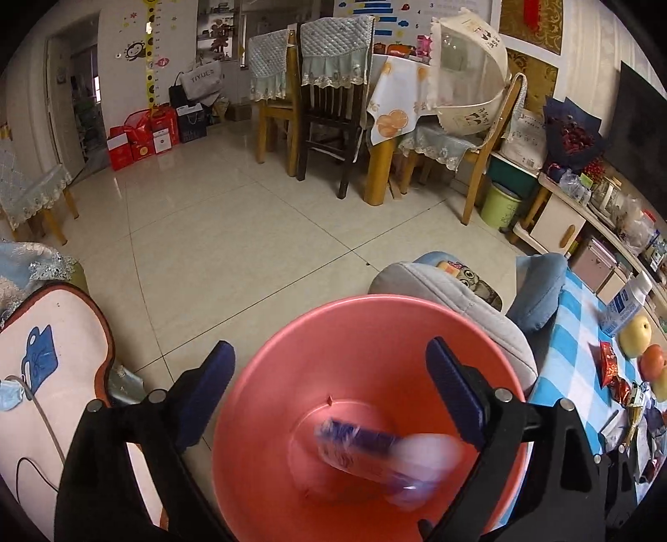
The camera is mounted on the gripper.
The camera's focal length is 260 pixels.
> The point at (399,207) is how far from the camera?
132.3 centimetres
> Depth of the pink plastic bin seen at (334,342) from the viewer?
20.3 centimetres
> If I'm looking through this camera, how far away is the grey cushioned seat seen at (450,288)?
26.9 centimetres
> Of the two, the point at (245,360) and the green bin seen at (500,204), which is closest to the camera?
The point at (245,360)
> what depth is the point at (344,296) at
86.8 centimetres
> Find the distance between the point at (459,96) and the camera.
94.0 centimetres
